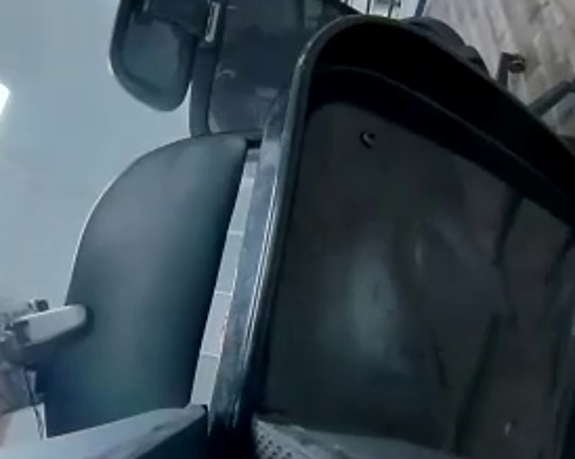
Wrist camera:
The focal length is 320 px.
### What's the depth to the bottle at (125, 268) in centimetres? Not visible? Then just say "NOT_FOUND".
NOT_FOUND

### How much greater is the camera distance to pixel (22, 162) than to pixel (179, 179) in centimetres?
226 cm

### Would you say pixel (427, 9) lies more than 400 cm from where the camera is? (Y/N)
N

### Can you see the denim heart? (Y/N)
N

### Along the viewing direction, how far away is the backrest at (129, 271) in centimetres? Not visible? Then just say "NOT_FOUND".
28 cm

